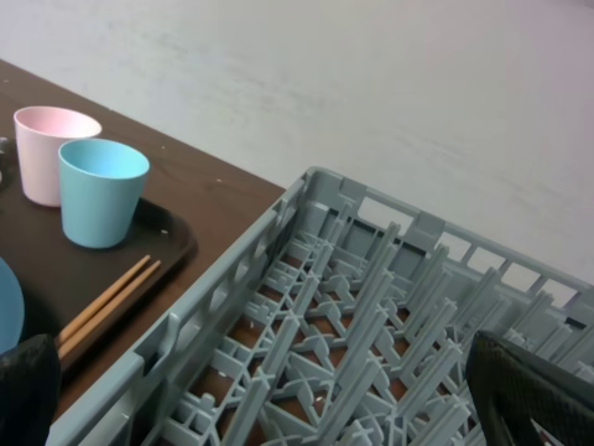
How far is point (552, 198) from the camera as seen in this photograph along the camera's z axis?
55.1 cm

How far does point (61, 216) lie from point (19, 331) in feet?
0.661

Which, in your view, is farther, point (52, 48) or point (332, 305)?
point (52, 48)

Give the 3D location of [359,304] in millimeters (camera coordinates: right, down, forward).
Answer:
(62, 82, 412)

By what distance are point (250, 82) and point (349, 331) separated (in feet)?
1.327

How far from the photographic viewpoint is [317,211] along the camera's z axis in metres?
0.486

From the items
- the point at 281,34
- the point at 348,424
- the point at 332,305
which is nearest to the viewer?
the point at 348,424

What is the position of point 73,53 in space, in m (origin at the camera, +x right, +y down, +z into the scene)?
(-0.387, -0.293, 0.660)

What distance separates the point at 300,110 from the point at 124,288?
0.374m

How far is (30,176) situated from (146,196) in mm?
137

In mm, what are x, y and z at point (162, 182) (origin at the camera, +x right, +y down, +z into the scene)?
(-179, -53, 519)

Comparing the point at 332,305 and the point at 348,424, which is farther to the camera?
the point at 332,305

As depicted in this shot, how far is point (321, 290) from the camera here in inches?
16.82

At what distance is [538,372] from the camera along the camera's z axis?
71 mm

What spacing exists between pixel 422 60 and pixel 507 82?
0.106 metres

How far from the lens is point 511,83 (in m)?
0.517

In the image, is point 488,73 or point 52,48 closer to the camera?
point 488,73

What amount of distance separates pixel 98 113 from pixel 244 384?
0.551 metres

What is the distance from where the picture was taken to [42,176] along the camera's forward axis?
0.357 m

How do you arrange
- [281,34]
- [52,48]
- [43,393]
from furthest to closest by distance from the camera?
[52,48] > [281,34] > [43,393]

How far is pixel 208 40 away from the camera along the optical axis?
59.2 cm

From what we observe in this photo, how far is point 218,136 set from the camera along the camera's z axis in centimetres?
64.2

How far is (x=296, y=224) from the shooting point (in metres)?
0.471
